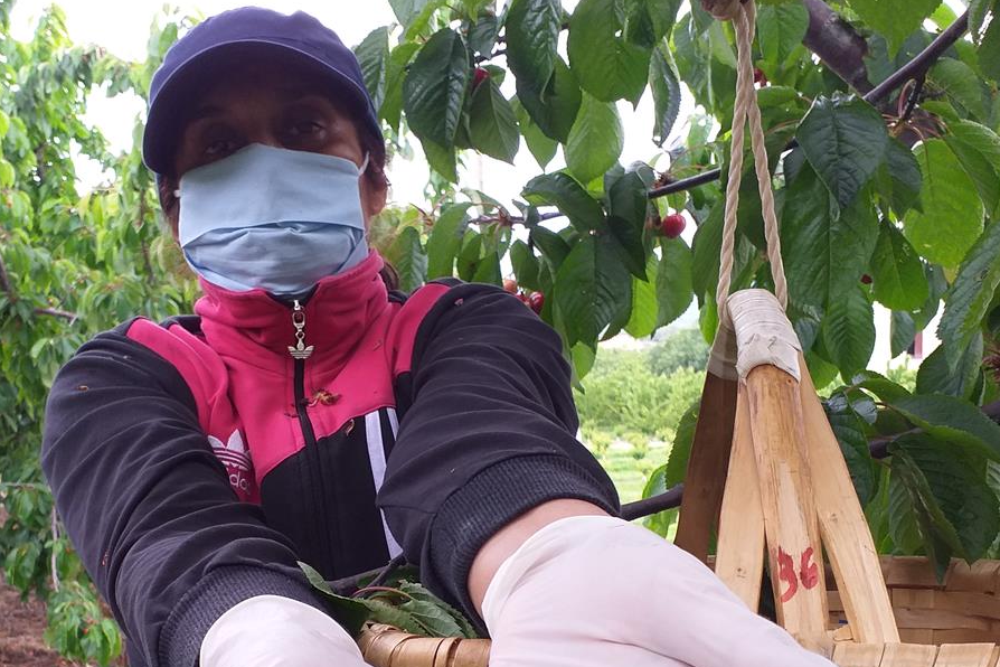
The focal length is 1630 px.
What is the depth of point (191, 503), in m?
1.039
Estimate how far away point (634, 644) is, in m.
0.832
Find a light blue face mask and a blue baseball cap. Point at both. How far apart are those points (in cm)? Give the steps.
Light blue face mask: at (272, 218), depth ≈ 129.1 cm
Blue baseball cap: at (238, 40), depth ≈ 124.6 cm
Offset across the image ≈ 13.0 cm
Depth offset = 129.1 − 124.6 = 4.5 cm
Straight-line distance = √(offset across the image² + depth offset²) = √(13.0² + 4.5²) = 13.8 cm
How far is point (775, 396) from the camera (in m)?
0.957
